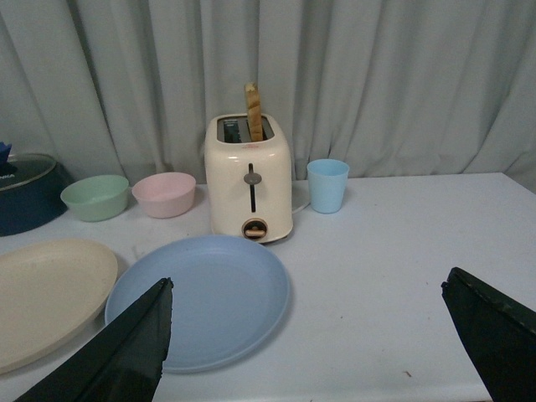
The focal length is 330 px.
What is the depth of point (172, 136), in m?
0.653
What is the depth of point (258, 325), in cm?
40.2
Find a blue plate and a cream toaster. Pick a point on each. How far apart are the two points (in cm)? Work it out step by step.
Blue plate: pixel (231, 285), depth ≈ 46.8 cm
Cream toaster: pixel (248, 172), depth ≈ 47.0 cm
Offset across the image ≈ 16.1 cm
Depth offset = 47.0 − 46.8 = 0.2 cm
Distance = √(offset across the image² + depth offset²) = √(16.1² + 0.2²) = 16.1 cm
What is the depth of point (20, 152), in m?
0.664
